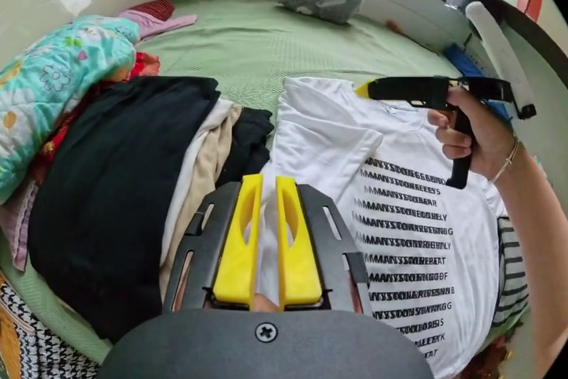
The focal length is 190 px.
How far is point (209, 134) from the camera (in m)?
0.229
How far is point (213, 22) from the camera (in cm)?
59.0
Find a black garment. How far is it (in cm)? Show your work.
Position in the image: (248, 155)
Endpoints: (231, 145), (268, 157)
Size in pixels = sqrt((268 - 231)**2 + (157 - 145)**2) = 39 px
Actual size ~ 5.7 cm
Depth = focal length * actual size / size in pixels = 190 * 5.7 / 39 = 27.8 cm
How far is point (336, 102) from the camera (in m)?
0.376
